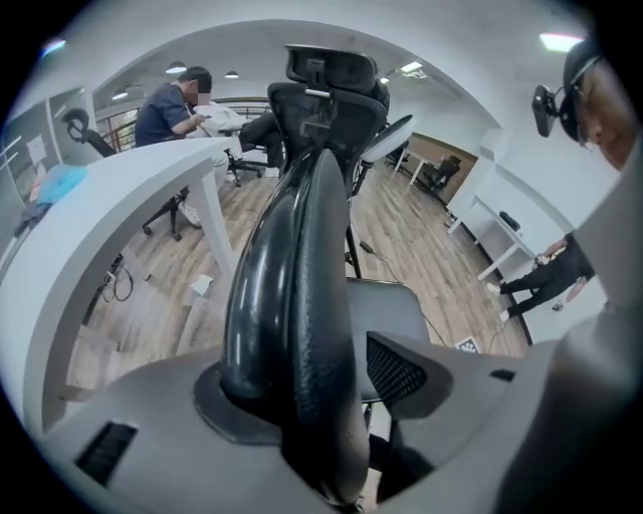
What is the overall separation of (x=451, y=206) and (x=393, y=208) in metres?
2.123

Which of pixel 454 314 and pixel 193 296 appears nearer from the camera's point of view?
pixel 193 296

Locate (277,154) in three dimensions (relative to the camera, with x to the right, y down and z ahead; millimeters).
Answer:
(-600, -1369, 1700)

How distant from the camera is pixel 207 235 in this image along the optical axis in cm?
41.8

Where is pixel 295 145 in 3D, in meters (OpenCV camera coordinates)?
(-0.150, -0.608, 0.690)

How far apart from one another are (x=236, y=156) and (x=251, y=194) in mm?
491

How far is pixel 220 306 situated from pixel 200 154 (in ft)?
2.631

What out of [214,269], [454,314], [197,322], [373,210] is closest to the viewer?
[197,322]

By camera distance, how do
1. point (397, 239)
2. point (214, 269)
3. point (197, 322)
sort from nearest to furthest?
point (197, 322) → point (214, 269) → point (397, 239)

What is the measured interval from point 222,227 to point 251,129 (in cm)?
164.0

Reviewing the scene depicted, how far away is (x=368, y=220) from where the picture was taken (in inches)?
65.93

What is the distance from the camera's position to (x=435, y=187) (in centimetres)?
320.0

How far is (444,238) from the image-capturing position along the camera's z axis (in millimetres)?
2004

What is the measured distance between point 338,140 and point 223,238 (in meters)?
0.662

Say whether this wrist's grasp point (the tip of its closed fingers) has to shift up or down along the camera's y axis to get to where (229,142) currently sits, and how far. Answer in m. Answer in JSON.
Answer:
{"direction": "up", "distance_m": 0.333}

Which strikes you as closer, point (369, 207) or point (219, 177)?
point (219, 177)

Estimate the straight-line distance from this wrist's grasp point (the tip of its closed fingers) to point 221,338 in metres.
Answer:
0.844

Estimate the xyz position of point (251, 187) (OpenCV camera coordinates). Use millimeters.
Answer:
(-873, -872, 1636)

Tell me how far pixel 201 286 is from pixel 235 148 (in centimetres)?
147.9

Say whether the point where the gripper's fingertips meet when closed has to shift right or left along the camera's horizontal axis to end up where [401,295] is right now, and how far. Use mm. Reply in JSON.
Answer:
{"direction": "right", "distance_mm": 289}

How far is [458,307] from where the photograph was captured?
1.152 meters

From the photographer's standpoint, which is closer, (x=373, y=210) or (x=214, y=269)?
(x=214, y=269)

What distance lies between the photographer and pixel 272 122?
4.382ft

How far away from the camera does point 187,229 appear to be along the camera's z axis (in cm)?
101.1

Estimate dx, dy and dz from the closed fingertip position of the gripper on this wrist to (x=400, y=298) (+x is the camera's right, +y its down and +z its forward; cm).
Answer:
(28.0, 9.6, 42.2)

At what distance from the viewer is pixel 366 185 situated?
98.75 inches

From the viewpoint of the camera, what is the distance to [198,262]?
0.871 metres
